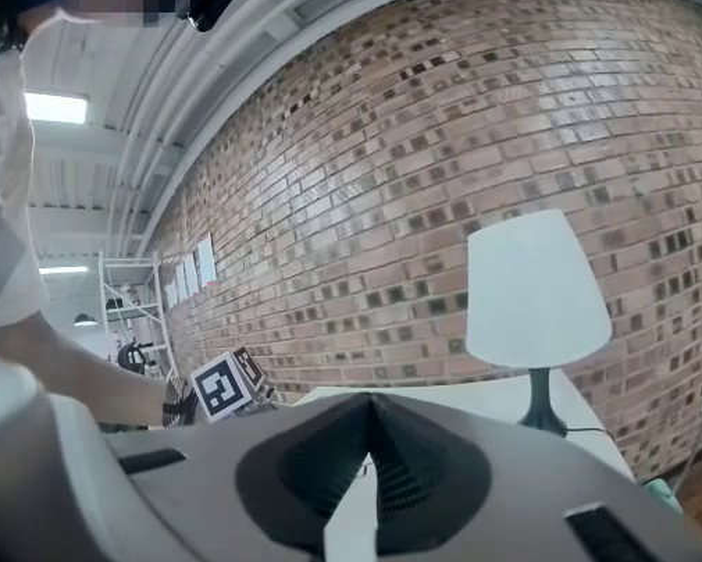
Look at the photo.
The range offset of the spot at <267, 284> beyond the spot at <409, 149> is 325 millimetres.
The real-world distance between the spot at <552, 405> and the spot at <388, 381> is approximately 459 millimetres.
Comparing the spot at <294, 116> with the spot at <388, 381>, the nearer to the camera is the spot at <388, 381>.
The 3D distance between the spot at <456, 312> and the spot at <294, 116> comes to 1001 millimetres.
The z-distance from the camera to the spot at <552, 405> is 266 millimetres.
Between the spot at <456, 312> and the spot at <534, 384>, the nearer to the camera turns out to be the spot at <534, 384>.
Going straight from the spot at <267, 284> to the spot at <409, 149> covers 740 millimetres.
